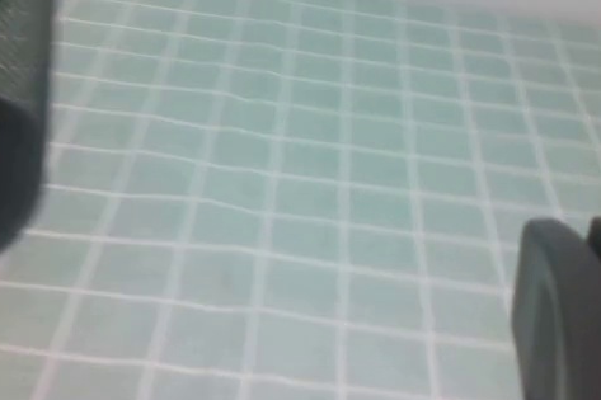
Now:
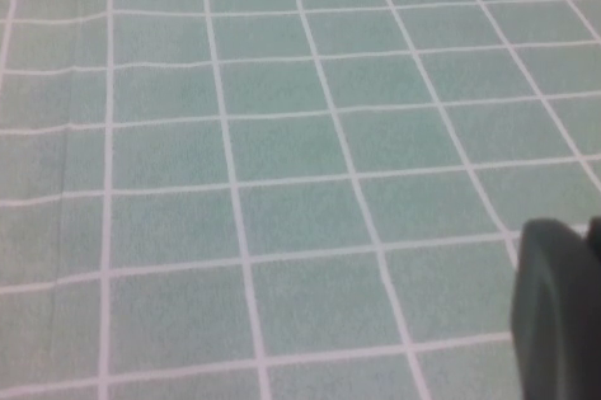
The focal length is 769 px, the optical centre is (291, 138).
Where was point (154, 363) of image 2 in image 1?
out of view
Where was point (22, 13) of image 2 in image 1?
[183, 292]
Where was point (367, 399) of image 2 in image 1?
out of view
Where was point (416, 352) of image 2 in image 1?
out of view
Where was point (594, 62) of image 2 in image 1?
out of view
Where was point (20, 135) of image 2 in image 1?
out of view
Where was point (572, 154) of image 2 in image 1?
out of view
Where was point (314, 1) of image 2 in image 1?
[449, 327]
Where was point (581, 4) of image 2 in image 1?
out of view
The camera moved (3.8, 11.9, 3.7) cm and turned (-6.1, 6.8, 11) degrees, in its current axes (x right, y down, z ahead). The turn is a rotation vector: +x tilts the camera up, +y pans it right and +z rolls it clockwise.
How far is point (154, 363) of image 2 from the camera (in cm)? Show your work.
Match in image 1: out of view, so can't triangulate
Depth ≈ 25.0 cm
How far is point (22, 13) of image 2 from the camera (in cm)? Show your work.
Match in image 1: (183, 292)
Lens distortion: small
Without the rotation = (183, 292) rotated by (6.1, -6.8, -11) degrees = (115, 238)
Disparity in y = 238 − 13 = 225 px
Pixels from centre = 238 − 138 = 100 px
Depth = (focal length × move down − pixels from centre × move ahead) ÷ disparity = (769 × 11.9 − 100 × 3.7) ÷ 225 = (9151.1 − 370) ÷ 225 = 8781.1 ÷ 225 = 39.0 cm
